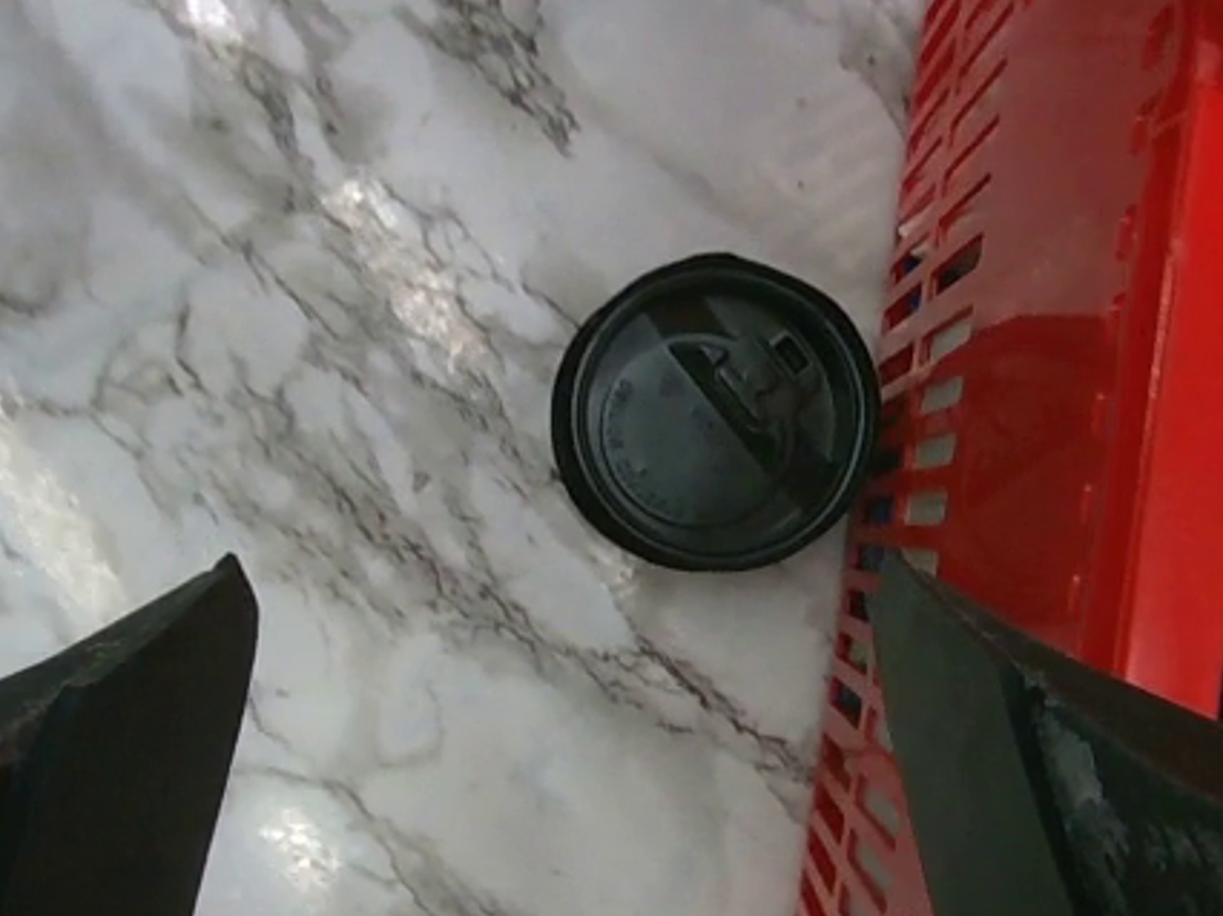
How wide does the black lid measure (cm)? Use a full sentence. The breadth of the black lid is about 9.6 cm.
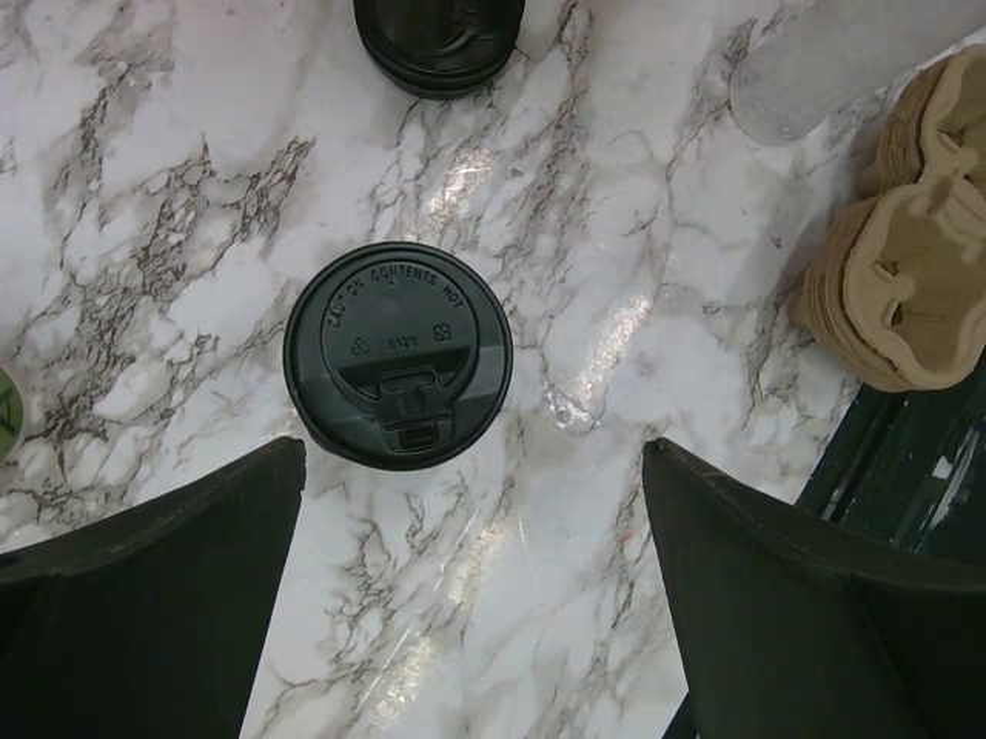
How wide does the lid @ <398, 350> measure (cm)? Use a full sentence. The breadth of the lid @ <398, 350> is about 8.6 cm.
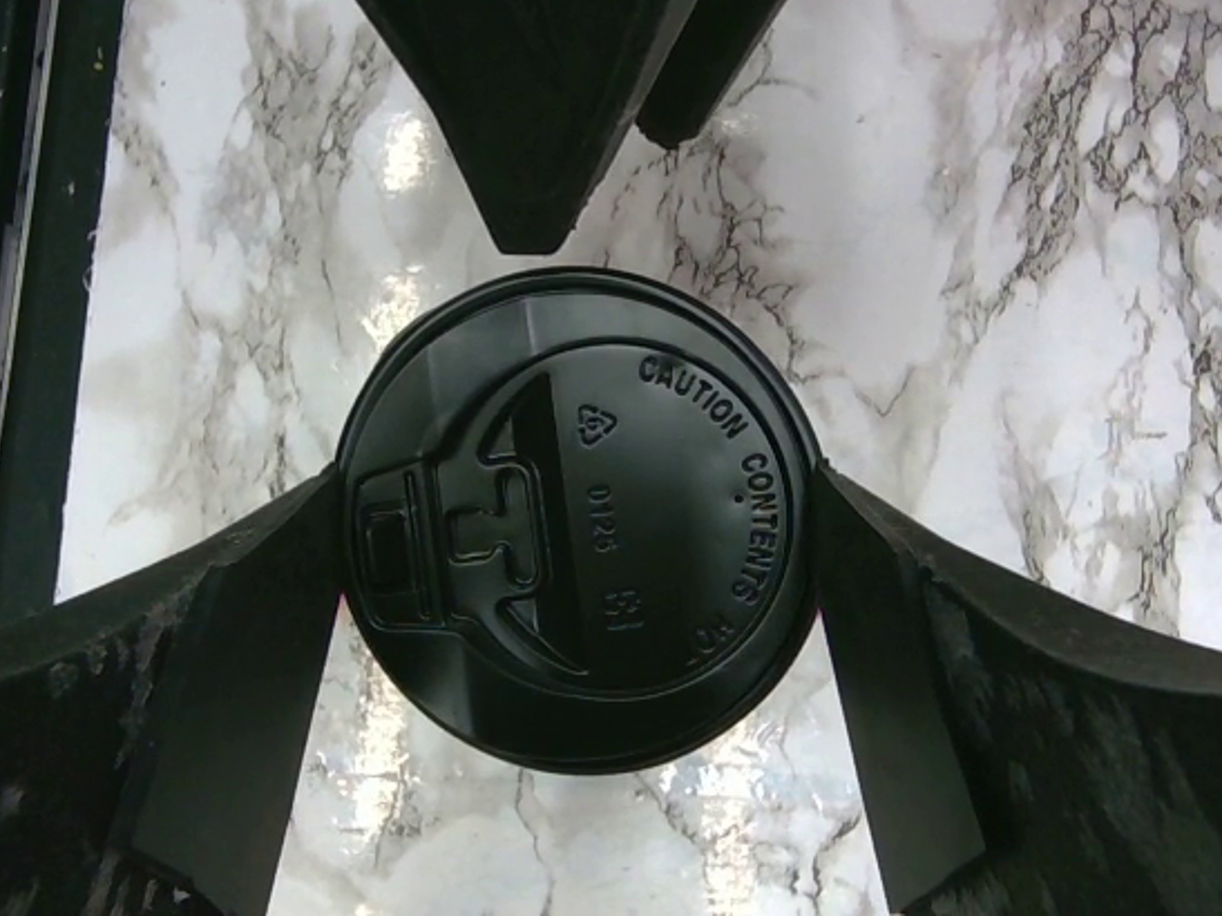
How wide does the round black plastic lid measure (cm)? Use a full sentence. The breadth of the round black plastic lid is about 7.6 cm.
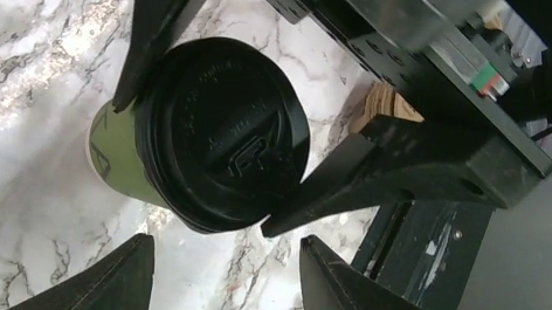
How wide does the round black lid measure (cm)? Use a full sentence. The breadth of the round black lid is about 8.3 cm.
